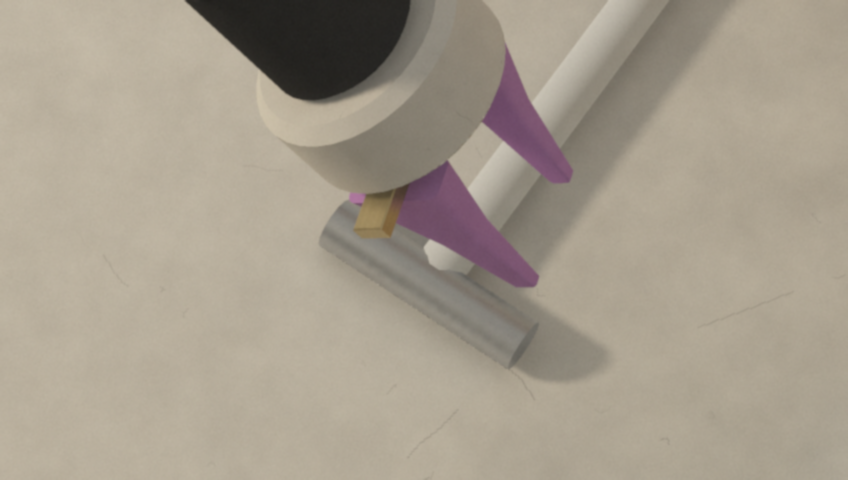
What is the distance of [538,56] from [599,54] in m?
0.040

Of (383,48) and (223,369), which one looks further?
(223,369)

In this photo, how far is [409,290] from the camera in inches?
46.76

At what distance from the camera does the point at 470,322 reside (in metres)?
1.179

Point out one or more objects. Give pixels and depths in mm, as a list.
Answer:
- hammer (498,196): 1202 mm

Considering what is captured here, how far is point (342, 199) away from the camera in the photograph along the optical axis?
4.029 feet

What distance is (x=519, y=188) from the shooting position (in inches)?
47.56

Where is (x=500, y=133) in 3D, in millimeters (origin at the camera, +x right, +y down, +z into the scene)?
(26, -36, 836)

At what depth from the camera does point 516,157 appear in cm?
120.9

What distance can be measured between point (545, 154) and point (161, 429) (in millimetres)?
400

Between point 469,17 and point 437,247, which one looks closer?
point 469,17

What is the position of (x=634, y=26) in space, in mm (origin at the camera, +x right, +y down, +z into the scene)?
(104, -106, 1238)

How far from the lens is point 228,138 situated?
124.0 centimetres

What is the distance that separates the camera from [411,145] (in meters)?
0.755

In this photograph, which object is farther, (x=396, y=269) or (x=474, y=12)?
(x=396, y=269)

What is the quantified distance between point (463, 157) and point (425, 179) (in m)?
0.458

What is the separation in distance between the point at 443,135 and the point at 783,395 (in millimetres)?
477

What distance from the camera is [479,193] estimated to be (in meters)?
1.202
